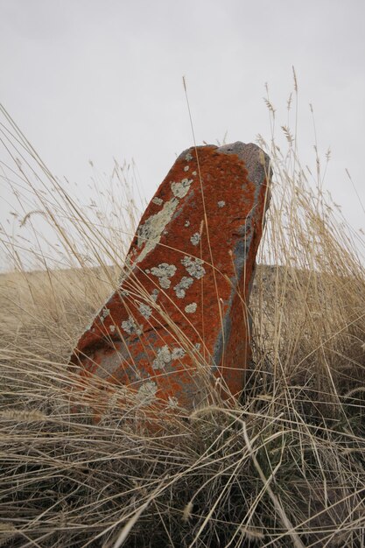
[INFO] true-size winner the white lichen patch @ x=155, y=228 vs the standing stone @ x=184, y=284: the standing stone
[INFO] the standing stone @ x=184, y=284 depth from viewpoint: 1.72 meters
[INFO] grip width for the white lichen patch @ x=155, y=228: 0.06 meters
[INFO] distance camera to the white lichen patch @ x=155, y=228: 1.80 meters
